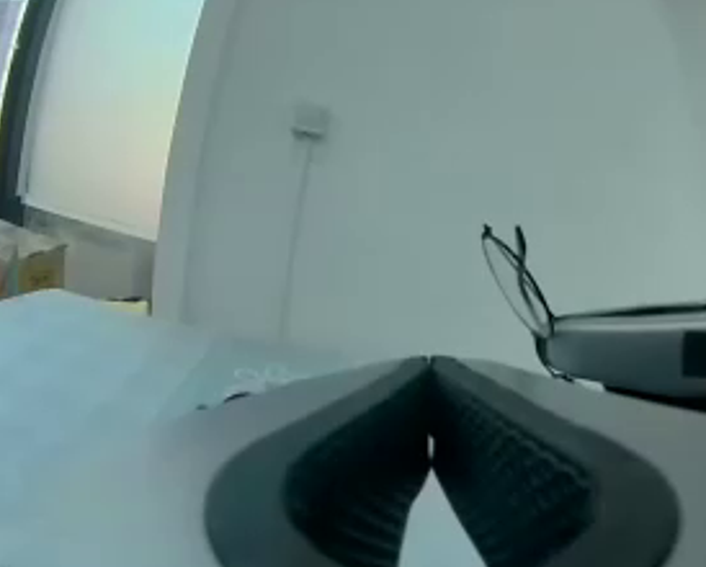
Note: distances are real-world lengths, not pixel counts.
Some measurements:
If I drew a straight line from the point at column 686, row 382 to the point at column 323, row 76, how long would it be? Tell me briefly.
About 103.9 cm, straight-line.
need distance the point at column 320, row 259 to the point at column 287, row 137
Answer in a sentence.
It's about 34.2 cm.
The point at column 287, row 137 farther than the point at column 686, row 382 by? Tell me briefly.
Close to 87.8 cm.
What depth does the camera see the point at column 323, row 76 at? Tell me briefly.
About 94.7 cm.
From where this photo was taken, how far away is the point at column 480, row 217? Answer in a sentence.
I'd estimate 101.8 cm.
